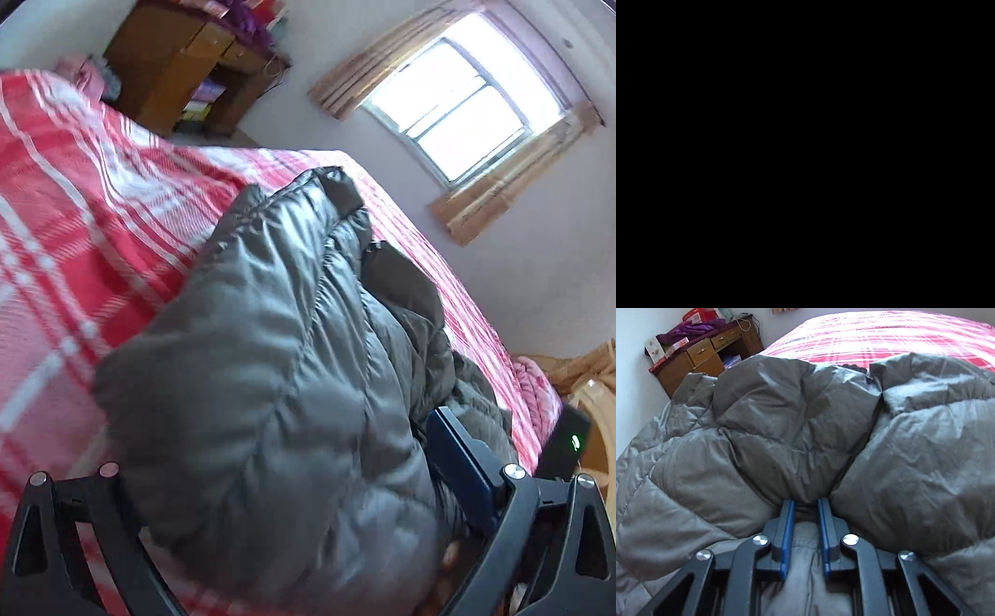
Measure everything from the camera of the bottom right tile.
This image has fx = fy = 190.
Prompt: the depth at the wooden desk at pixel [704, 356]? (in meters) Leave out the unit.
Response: 1.157

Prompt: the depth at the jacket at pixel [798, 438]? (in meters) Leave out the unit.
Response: 0.125

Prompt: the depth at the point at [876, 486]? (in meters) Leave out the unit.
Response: 0.094

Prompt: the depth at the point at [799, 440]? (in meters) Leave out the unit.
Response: 0.124

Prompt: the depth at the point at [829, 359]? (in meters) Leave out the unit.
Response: 0.294

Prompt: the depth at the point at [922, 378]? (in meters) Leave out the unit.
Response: 0.105

